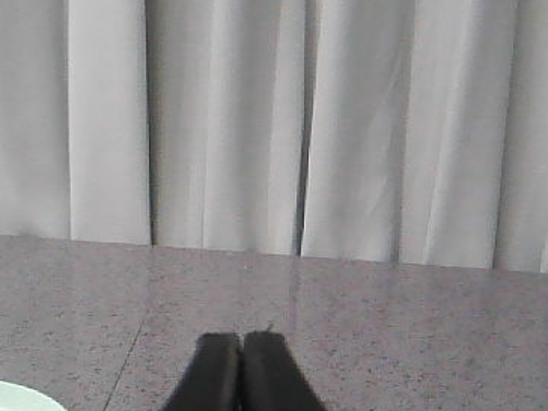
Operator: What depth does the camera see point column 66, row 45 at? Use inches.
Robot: 30.7 in
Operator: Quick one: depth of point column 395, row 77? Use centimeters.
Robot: 80.0 cm
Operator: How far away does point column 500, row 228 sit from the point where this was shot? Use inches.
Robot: 32.6 in
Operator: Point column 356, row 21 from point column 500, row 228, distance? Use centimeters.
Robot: 27.6 cm
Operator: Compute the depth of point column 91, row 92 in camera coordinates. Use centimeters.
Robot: 76.8 cm
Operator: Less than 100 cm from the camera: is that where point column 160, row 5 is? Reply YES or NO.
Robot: YES
